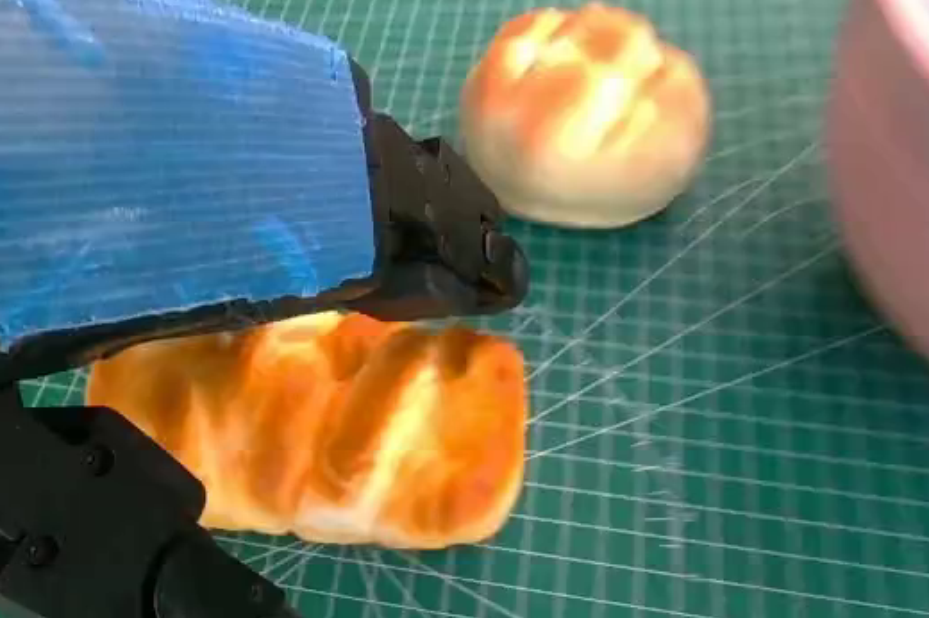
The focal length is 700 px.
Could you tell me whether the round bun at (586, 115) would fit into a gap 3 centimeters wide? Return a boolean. False
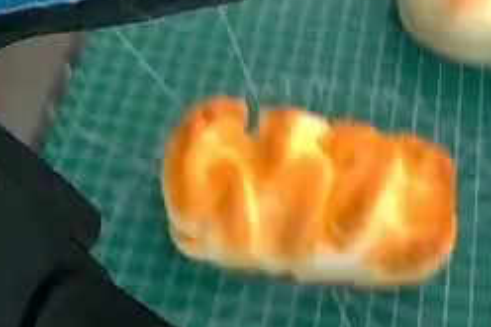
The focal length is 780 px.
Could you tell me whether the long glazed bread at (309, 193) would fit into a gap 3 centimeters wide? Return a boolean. False
